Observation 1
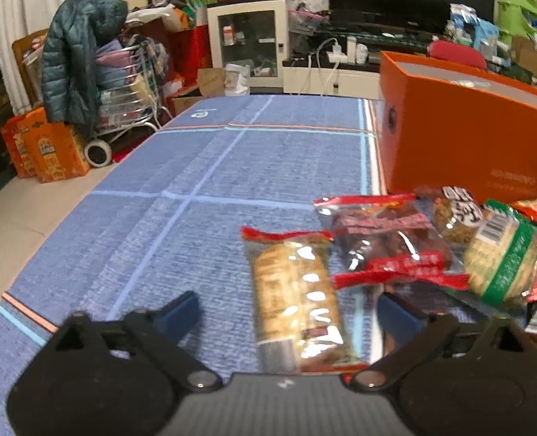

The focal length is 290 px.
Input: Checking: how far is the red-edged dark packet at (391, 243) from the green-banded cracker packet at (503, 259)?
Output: Just about 7.1 centimetres.
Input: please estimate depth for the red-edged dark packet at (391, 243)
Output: Approximately 14.7 centimetres.
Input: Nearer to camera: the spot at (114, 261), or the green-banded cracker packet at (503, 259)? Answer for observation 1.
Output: The green-banded cracker packet at (503, 259), by the look of it.
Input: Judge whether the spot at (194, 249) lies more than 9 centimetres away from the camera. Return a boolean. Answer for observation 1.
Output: true
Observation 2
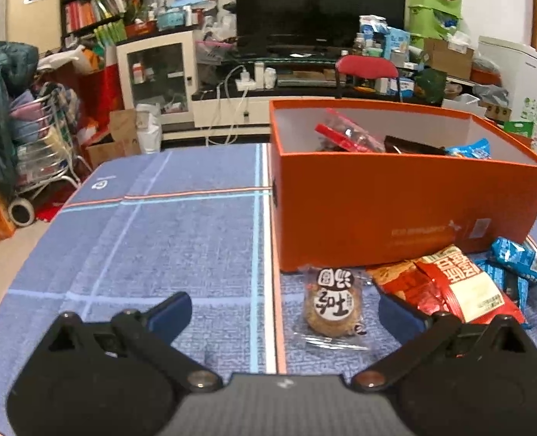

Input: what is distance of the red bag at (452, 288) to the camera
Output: Somewhere near 16.2 centimetres.
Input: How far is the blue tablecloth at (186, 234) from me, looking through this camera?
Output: 28.8 centimetres from the camera.
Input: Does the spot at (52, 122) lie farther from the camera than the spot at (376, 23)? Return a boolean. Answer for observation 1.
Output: false
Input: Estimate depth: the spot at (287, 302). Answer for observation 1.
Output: Estimated at 13.5 centimetres.
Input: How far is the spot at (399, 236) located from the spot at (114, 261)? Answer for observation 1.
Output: I'd say 19.9 centimetres.
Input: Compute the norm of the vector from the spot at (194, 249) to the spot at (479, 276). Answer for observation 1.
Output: Around 18.8 centimetres.
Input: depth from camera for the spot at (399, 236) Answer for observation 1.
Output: Depth: 15.0 centimetres.
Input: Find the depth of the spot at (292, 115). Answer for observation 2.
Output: I'd estimate 32.0 centimetres.
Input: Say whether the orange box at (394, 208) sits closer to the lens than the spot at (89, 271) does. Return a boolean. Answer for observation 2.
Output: true
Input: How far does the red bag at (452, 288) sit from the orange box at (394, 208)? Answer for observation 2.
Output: Around 7.4 centimetres, point to point.
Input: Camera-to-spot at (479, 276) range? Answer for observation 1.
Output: 12.9 centimetres, roughly.
